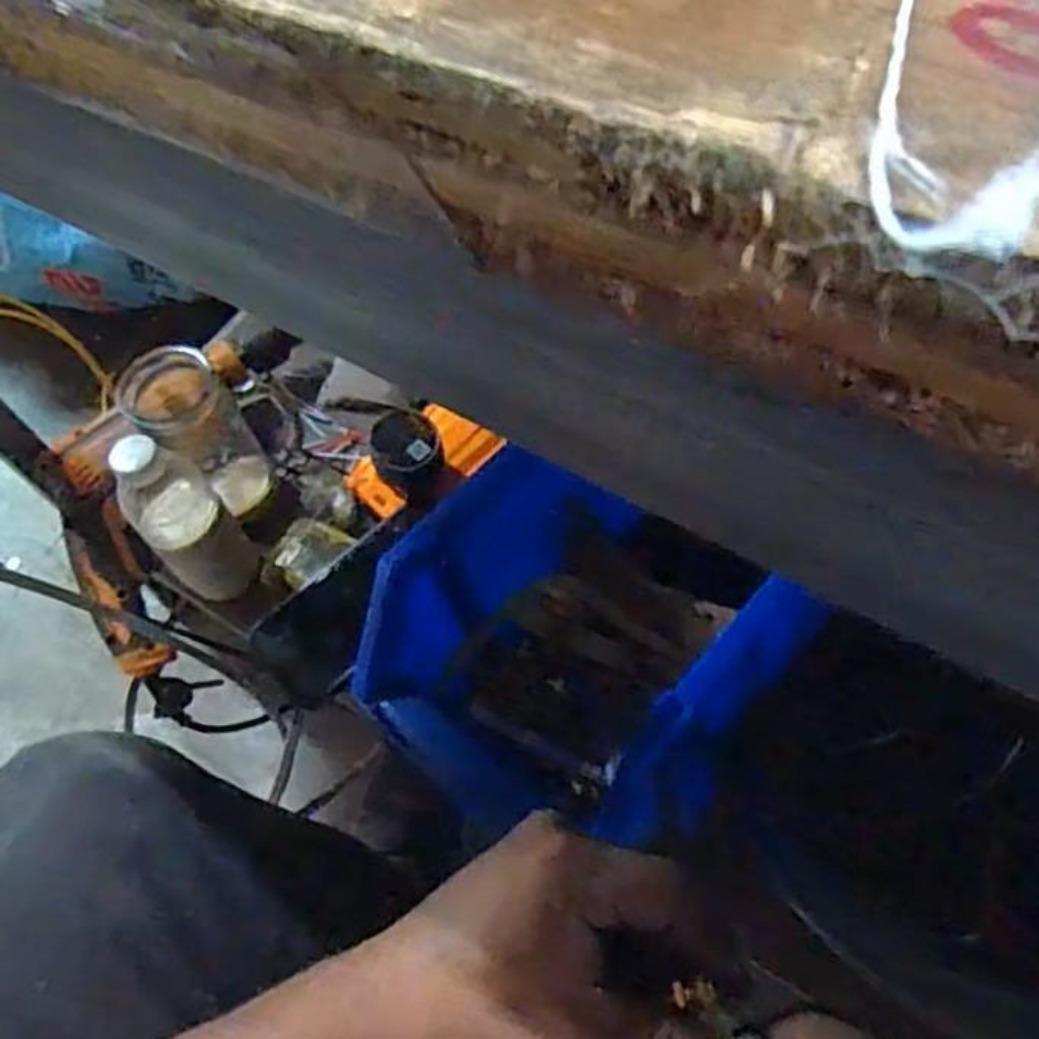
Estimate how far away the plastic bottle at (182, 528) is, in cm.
67.2
